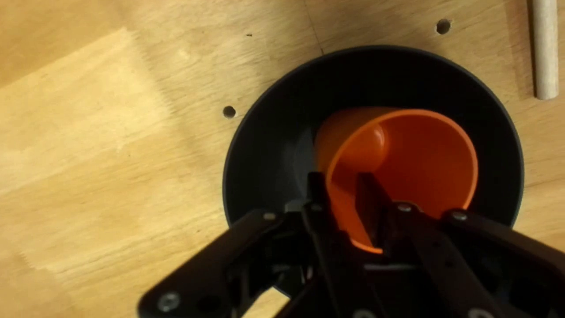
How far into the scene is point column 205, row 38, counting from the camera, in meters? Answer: 0.237
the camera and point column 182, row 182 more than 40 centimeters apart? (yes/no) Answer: No.
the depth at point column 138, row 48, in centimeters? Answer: 24.4
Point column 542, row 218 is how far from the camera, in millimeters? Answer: 256
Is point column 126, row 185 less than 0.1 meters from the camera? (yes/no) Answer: No.
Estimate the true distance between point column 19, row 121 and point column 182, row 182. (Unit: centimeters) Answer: 14.4
